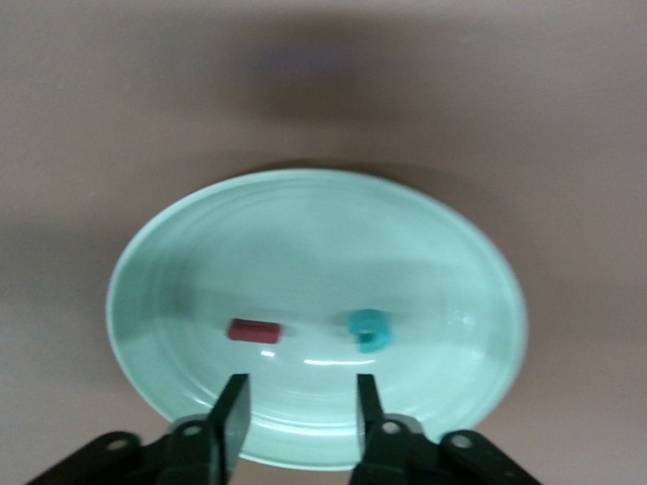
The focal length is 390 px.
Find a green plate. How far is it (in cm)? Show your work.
Location: (301, 248)
Endpoints: (107, 319), (525, 319)
Size in pixels = 525 − 107 = 418 px
True size ≈ 18.9 cm
Depth = focal length × true size / size in pixels = 390 × 18.9 / 418 = 17.6 cm
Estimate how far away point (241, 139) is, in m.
0.161
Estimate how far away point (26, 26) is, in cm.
14.2
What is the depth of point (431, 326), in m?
0.203
